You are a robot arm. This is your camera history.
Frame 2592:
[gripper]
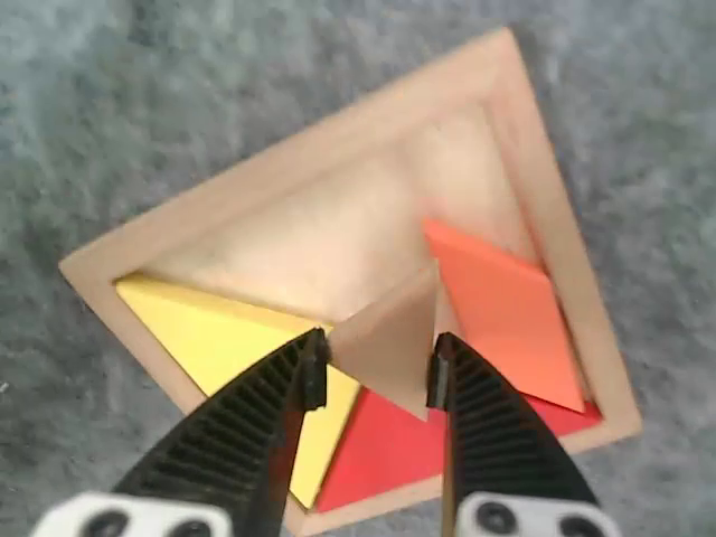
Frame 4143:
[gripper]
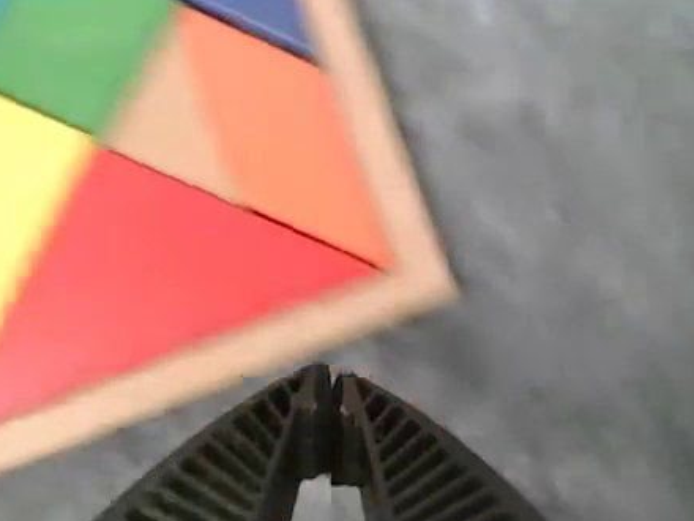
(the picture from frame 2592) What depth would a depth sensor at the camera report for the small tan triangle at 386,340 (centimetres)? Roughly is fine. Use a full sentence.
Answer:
The small tan triangle at 386,340 is at a depth of 12 centimeters.
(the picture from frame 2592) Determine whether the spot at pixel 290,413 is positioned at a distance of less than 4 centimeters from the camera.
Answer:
Nope.
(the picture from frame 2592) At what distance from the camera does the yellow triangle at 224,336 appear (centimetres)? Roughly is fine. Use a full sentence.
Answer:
The camera is separated from the yellow triangle at 224,336 by 14 centimeters.
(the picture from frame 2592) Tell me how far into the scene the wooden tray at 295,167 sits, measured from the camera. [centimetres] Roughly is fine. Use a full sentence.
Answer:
The depth of the wooden tray at 295,167 is 12 centimeters.
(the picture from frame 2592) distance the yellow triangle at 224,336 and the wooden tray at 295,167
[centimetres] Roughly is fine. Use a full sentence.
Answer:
The distance separating the yellow triangle at 224,336 and the wooden tray at 295,167 is roughly 5 centimeters.
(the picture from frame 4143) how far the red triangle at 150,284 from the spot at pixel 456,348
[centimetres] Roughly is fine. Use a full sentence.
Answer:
A string stretched from the red triangle at 150,284 to the spot at pixel 456,348 would measure 7 centimeters.
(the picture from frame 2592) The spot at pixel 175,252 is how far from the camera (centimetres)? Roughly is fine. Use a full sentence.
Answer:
The spot at pixel 175,252 lies at roughly 13 centimeters from the camera.
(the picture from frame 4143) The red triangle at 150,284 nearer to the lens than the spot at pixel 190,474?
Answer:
Nope.
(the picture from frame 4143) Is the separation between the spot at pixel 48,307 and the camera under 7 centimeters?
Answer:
Nope.
